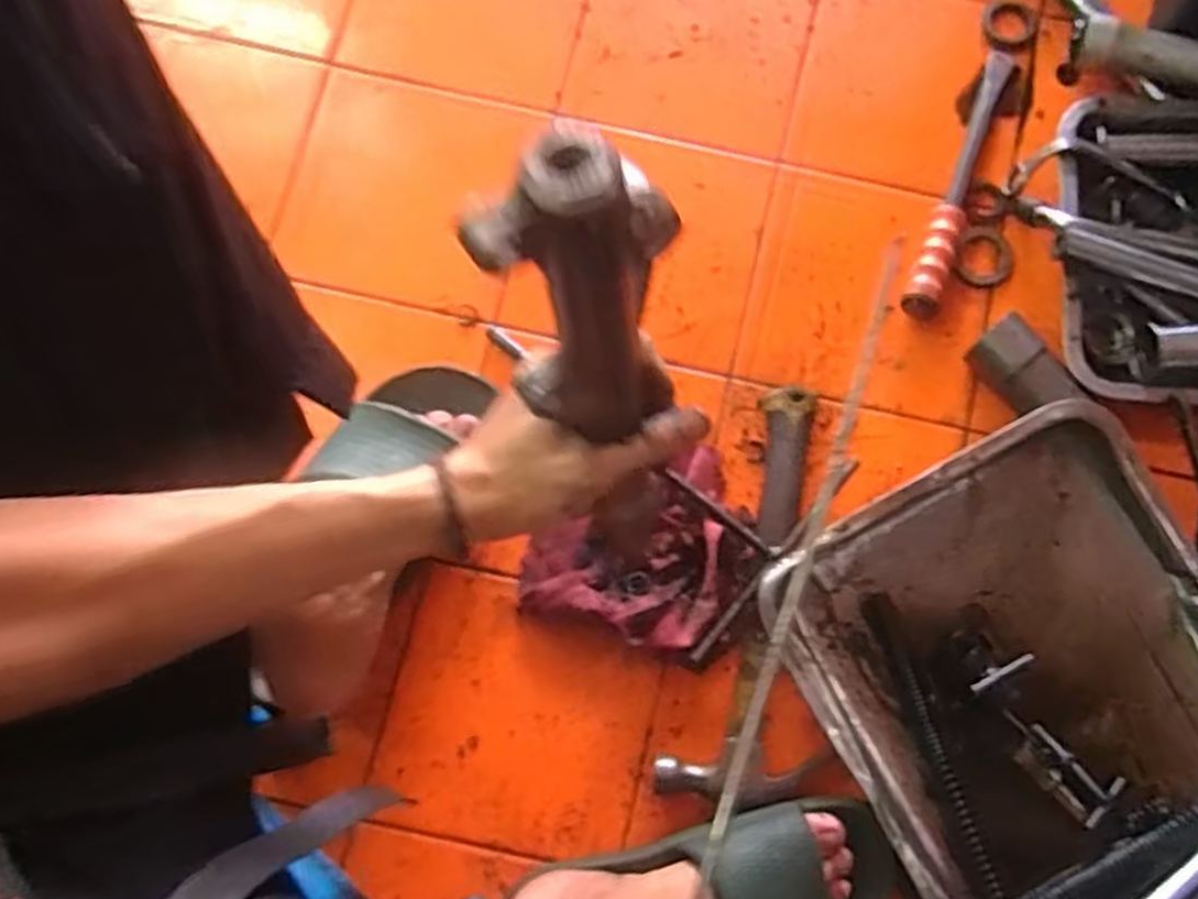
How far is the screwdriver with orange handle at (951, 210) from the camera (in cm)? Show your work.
Opposite edges: (1010, 55), (915, 316)
Actual size ≈ 23.5 cm
Size in pixels = √((1010 − 915)² + (316 − 55)²) = 278 px
Focal length ≈ 840 px
Depth = focal length × actual size ÷ size in pixels = 840 × 23.5 ÷ 278 = 71.0 cm
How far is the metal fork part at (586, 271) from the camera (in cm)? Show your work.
Opposite edges: (580, 127), (582, 438)
Actual size ≈ 12.4 cm
Size in pixels = √((582 − 580)² + (438 − 127)²) = 311 px
Depth = focal length × actual size ÷ size in pixels = 840 × 12.4 ÷ 311 = 33.5 cm
